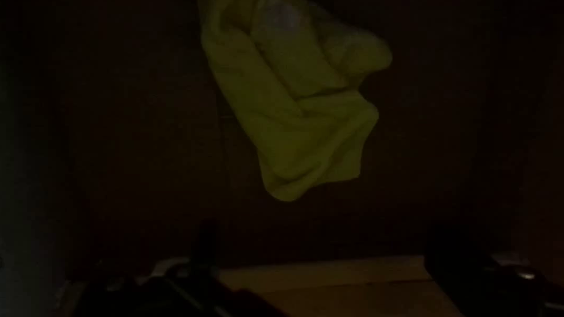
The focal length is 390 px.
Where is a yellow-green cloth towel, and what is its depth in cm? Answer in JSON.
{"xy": [308, 133], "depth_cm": 37.5}
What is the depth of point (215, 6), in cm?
31.2
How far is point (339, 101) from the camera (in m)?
0.358
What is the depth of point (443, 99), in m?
0.394
